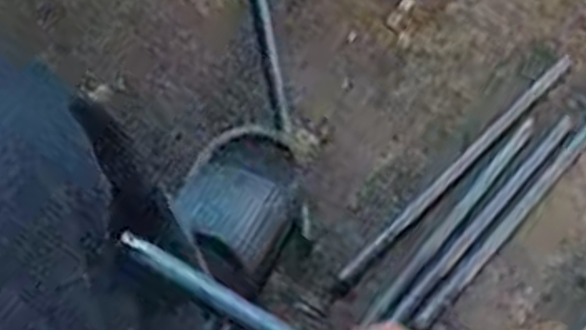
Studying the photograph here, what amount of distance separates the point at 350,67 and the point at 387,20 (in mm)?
73

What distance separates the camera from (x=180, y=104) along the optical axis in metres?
0.91

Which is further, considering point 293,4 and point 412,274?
point 293,4

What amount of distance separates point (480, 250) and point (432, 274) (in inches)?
2.11

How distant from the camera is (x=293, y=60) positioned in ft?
3.11

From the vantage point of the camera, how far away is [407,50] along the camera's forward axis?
967 millimetres

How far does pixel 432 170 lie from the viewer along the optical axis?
0.91 metres

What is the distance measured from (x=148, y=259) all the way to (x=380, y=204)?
1.494ft

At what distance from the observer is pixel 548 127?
0.94m

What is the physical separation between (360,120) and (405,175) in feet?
0.24

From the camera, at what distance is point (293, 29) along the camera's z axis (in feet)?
3.17

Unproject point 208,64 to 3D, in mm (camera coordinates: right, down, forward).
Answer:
(-86, -102, 934)

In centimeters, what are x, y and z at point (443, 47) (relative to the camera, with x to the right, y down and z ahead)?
(15.8, -12.3, 96.9)

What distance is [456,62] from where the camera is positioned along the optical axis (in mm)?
961

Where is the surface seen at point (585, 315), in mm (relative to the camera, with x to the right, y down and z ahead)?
(273, 140, 880)

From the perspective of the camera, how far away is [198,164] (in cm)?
88.0

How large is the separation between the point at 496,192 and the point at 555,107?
113 mm

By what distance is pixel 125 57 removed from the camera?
3.024 ft

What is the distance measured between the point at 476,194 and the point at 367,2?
240 mm
